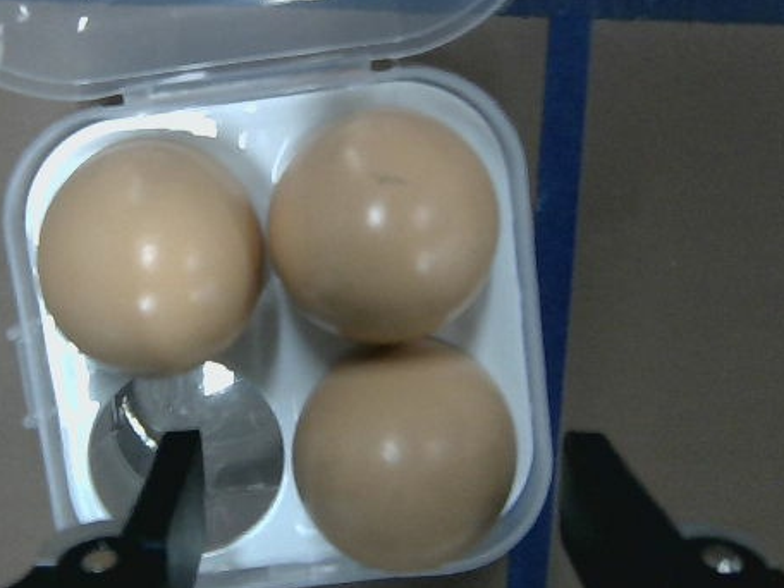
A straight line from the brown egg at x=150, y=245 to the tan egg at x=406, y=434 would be 5.5 centimetres long.
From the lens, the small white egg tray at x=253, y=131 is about 15.5 centimetres away.
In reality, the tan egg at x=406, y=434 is 4.1 centimetres wide.
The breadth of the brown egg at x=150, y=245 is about 3.9 centimetres.
